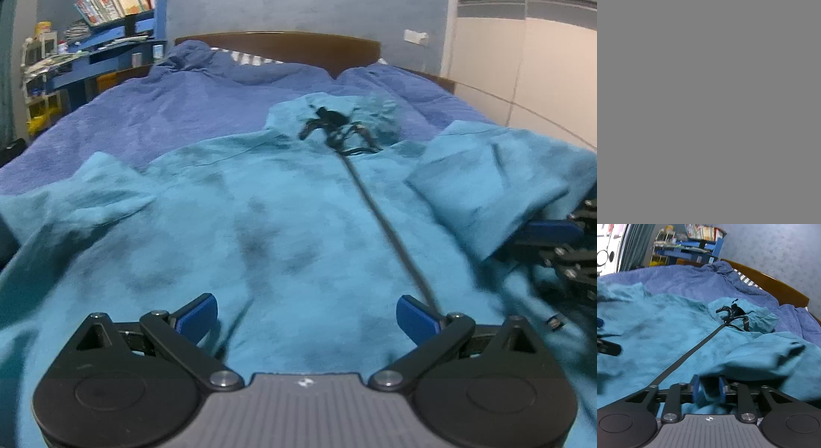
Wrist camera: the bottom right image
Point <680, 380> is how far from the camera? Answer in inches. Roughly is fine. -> About 11 in.
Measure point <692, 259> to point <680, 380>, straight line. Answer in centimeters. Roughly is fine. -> About 211 cm.
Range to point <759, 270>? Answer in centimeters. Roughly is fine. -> About 199 cm.
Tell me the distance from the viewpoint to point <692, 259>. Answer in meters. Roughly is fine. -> About 1.91 m.
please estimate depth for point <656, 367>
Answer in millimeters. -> About 302 mm.
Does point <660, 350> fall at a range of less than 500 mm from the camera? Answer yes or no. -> Yes.
